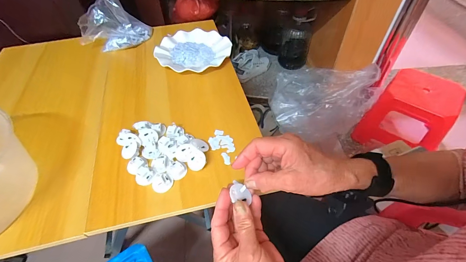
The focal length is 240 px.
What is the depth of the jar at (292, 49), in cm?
136.8
